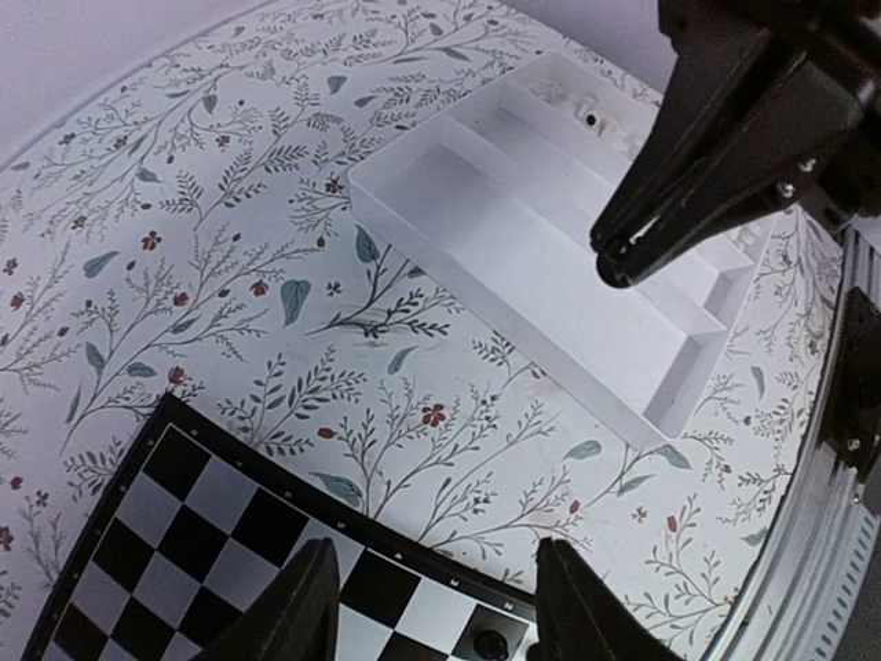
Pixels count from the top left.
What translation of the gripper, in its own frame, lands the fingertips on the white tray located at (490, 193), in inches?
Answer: 1.5 inches right, 1.1 inches up and 11.3 inches forward
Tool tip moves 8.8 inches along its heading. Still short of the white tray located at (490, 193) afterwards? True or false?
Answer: true
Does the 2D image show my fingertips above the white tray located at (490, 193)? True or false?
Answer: false
